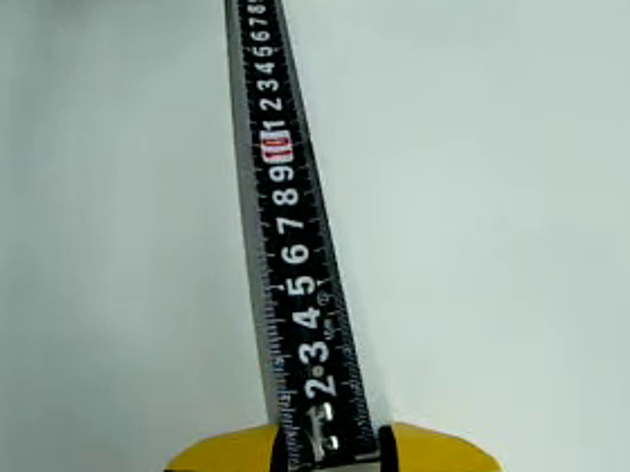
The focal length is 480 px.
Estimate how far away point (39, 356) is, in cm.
13.3
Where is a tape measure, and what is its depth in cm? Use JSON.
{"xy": [300, 315], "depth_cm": 13.4}
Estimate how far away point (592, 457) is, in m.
0.113
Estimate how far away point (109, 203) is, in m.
0.164
